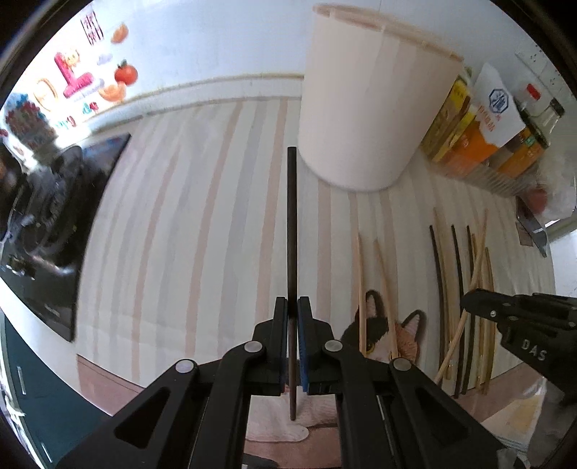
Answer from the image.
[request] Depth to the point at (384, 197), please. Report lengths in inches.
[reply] 10.0 in
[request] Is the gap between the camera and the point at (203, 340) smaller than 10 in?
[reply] Yes
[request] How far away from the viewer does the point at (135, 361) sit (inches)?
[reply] 7.5 in
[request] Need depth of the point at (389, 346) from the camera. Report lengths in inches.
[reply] 7.9 in
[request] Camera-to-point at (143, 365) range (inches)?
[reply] 7.5 in
